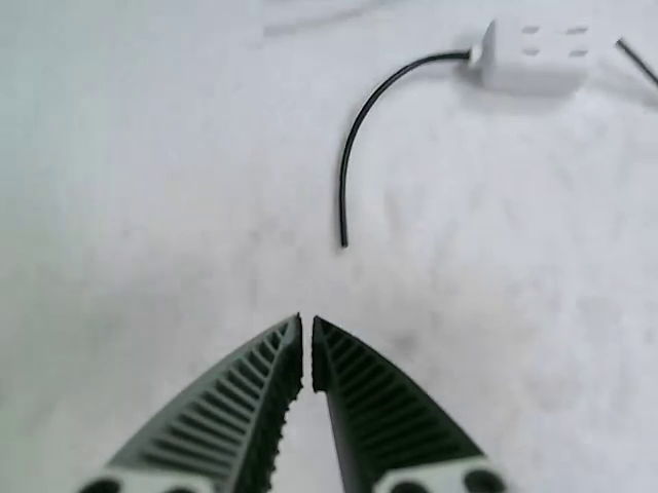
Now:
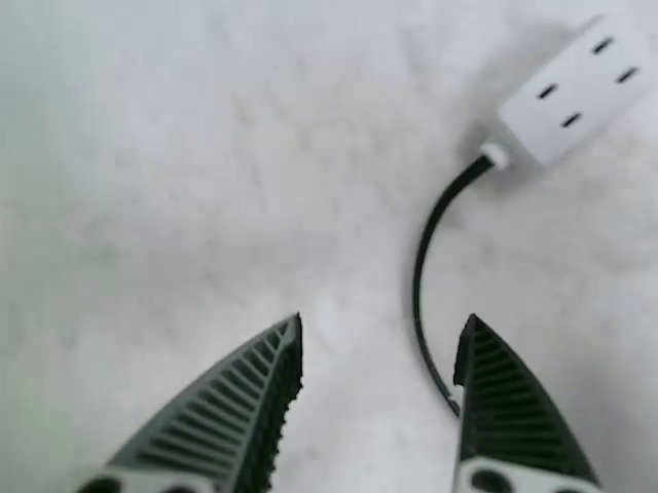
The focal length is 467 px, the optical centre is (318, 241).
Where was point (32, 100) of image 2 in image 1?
[75, 200]
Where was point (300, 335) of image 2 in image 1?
on the gripper
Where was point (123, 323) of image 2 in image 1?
[98, 403]
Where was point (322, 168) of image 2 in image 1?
[301, 283]
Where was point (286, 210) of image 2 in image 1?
[266, 314]
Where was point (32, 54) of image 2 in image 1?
[86, 167]
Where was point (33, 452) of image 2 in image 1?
out of view
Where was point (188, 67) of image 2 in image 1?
[208, 192]
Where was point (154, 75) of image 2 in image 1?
[180, 195]
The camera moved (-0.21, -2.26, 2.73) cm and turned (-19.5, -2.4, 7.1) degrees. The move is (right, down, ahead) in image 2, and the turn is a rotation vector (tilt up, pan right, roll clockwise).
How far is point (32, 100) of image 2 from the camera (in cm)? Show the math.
In image 1: (75, 200)
Lens distortion: small
Without the rotation = (75, 200) rotated by (19.5, 2.4, -7.1) degrees = (67, 64)
Disparity in y = 64 - 100 = -36 px
Pixels from centre = 64 - 241 = -177 px
Depth = (focal length × move down - pixels from centre × move ahead) / disparity = (467 × (-2.26) - (-177) × 2.73) / (-36) = (-1055.42 - (-483.21)) / (-36) = -572.21 / (-36) = 15.9 cm
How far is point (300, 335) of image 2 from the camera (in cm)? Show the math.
In image 1: it moves with the camera, so can't triangulate
Depth by eye ≈ 12.3 cm
